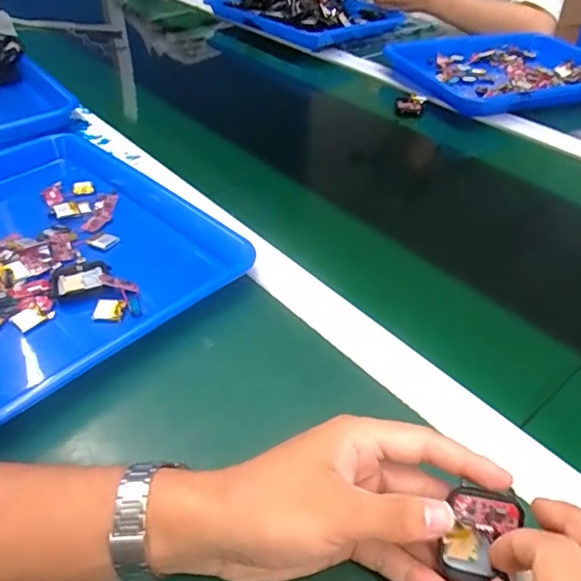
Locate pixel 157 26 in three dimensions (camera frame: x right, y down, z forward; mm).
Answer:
(-302, -601, 1232)

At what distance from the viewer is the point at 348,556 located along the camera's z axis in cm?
28.3

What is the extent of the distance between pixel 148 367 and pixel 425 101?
0.528 m

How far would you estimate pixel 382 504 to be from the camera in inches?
9.92

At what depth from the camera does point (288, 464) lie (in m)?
0.259

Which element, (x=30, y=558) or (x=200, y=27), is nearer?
(x=30, y=558)

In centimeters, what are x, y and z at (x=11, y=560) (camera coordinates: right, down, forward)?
(-12.5, 12.1, 24.9)

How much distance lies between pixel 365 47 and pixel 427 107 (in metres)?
0.253

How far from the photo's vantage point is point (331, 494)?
247 mm

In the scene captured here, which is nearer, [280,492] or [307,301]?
[280,492]

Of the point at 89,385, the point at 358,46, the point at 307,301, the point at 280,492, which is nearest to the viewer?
the point at 280,492

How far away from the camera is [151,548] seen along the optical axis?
25.4 cm

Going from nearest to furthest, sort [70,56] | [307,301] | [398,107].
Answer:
[307,301] → [398,107] → [70,56]

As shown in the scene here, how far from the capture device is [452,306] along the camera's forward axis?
1.516 ft

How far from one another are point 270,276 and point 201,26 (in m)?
0.918

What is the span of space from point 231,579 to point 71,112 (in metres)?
0.571

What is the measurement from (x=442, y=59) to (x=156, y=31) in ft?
2.437

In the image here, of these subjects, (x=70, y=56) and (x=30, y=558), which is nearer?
(x=30, y=558)

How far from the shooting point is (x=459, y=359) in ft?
1.529

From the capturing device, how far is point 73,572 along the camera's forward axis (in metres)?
0.257

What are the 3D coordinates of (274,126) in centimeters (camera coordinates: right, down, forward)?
(-4.2, -44.1, 144.2)

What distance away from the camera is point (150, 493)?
257mm

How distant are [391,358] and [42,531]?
242mm
